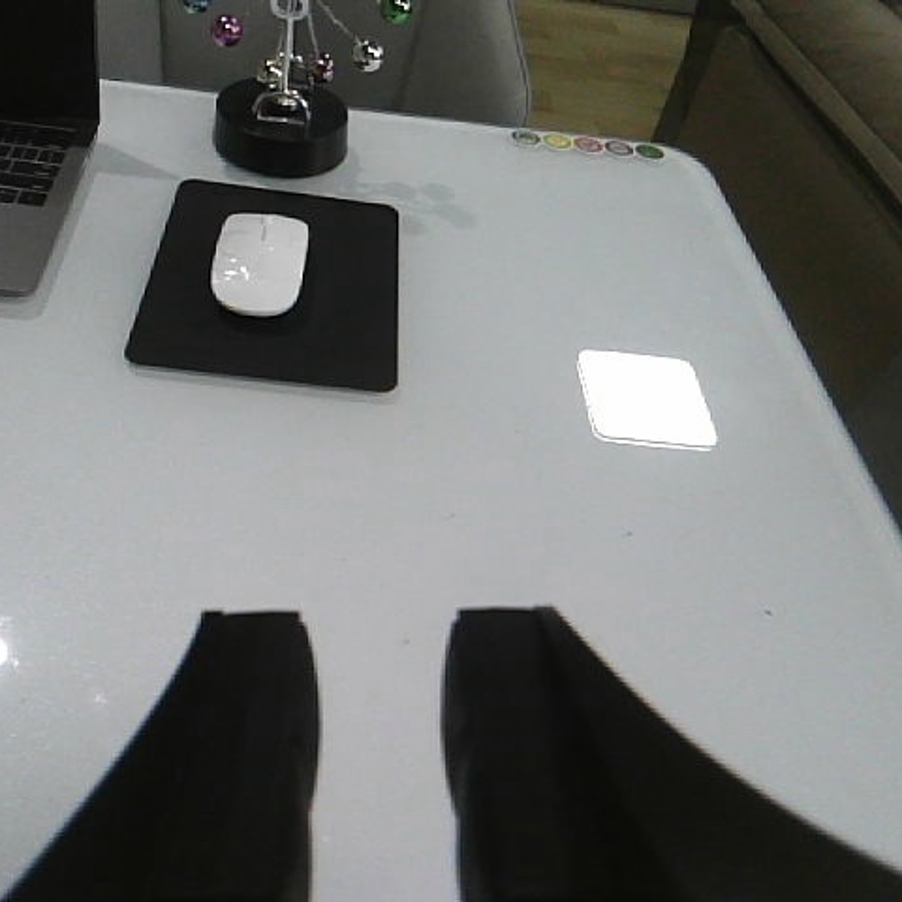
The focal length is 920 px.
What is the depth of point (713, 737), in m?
0.424
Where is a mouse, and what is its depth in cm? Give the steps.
Pixel: (258, 267)
Edge pixels: (212, 258), (303, 271)
Span in pixels = √((303 - 212)² + (271 - 258)²) = 92 px
True span ≈ 5.9 cm
Depth = focal length × true span / span in pixels = 920 × 5.9 / 92 = 59.0 cm
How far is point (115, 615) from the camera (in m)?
0.427
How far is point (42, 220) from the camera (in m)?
0.616
